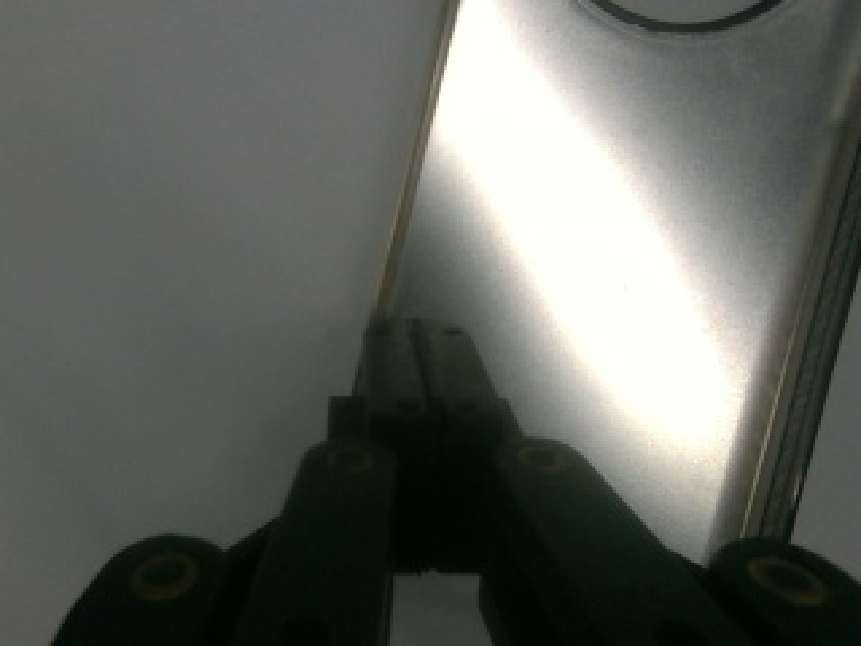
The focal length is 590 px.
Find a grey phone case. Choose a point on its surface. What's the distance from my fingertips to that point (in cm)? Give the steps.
Where the fingertips would meet: at (403, 356), depth ≈ 11.2 cm
Grey phone case: at (644, 181), depth ≈ 11.9 cm
Ahead = object depth - fingertip depth = 11.9 - 11.2 = 0.7 cm
Right of the fingertips ≈ 5.0 cm
Down from the fingertips ≈ -3.5 cm
Distance = sqrt(ahead^2 + right^2 + down^2) = sqrt(0.7^2 + 5.0^2 + (-3.5)^2) = 6.1 cm
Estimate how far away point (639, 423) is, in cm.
10.8
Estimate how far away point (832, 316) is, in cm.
11.8
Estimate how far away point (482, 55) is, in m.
0.117
